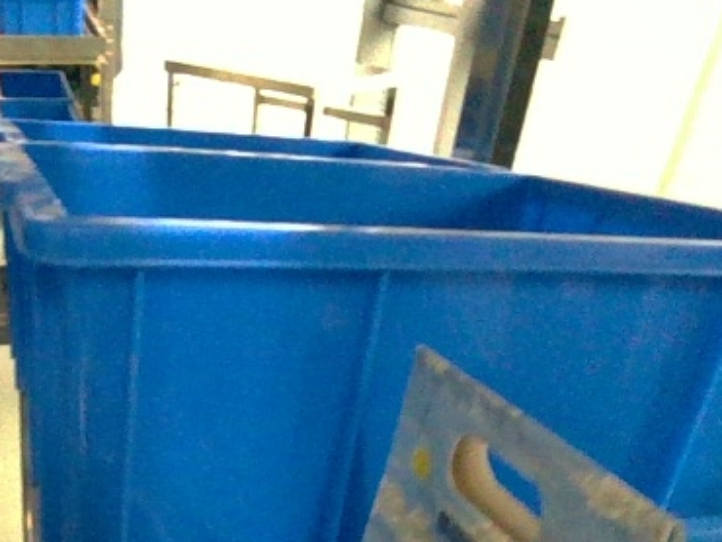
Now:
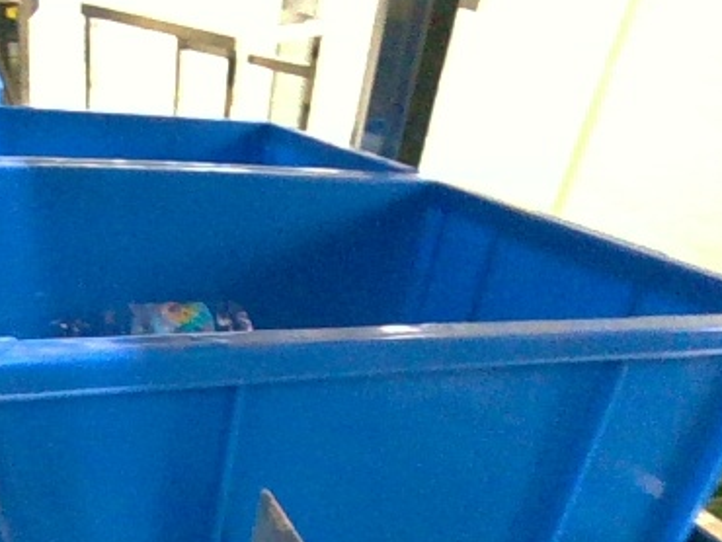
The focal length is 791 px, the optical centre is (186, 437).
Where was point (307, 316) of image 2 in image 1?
hidden
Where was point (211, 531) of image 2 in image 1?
[349, 424]
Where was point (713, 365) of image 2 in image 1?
out of view
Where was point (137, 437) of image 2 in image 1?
[289, 318]
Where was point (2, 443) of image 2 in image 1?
[171, 312]
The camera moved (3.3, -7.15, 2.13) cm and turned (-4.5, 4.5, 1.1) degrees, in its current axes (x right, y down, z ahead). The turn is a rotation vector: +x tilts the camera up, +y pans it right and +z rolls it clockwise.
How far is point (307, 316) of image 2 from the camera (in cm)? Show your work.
In image 1: hidden, so can't triangulate
Depth by eye ≈ 69.4 cm
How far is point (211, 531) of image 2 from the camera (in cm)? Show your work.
In image 1: (349, 424)
Lens distortion: small
With the camera's turn undone = (349, 424) rotated by (4.5, -4.5, -1.1) degrees = (285, 360)
Parallax in y = 360 − 531 = -171 px
Pixels from centre = 360 − 437 = -77 px
Depth = (focal length × move down − pixels from centre × move ahead) / parallax = (791 × (-7.15) − (-77) × 2.13) / (-171) = (-5655.65 − (-164.01)) / (-171) = -5491.64 / (-171) = 32.1 cm
